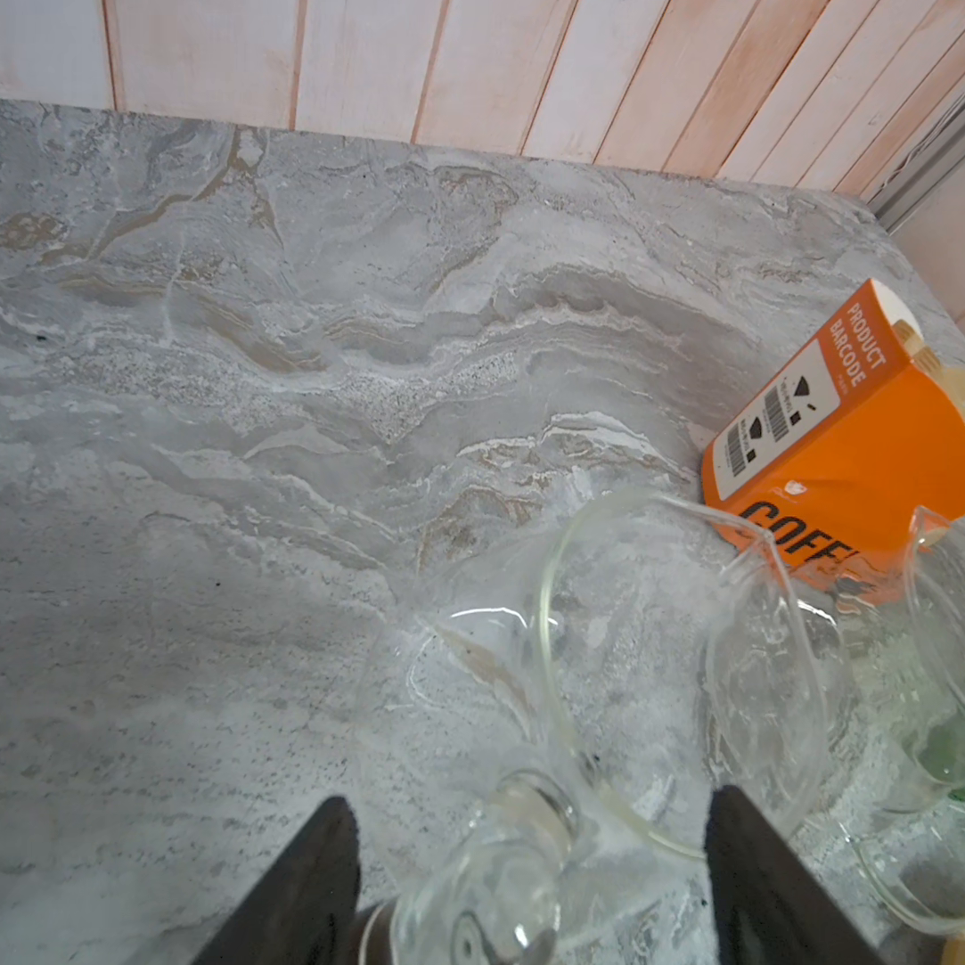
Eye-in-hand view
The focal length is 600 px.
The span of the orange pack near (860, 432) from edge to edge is 10.6 cm.
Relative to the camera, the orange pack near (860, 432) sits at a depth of 25.2 cm.
